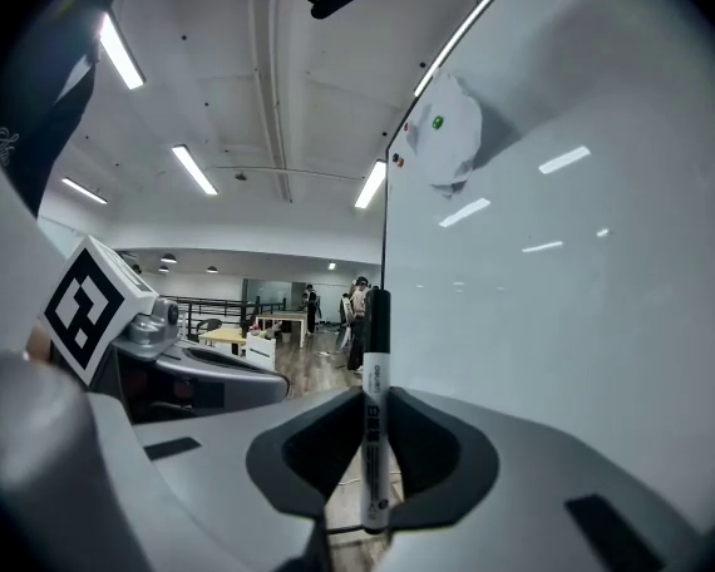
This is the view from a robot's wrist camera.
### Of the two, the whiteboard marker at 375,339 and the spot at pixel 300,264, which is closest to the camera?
Out of the whiteboard marker at 375,339 and the spot at pixel 300,264, closest to the camera is the whiteboard marker at 375,339.

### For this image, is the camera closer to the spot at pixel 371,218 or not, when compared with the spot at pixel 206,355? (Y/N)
N.

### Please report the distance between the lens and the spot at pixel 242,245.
Measured from the camera, the spot at pixel 242,245 is 3.66 m away.

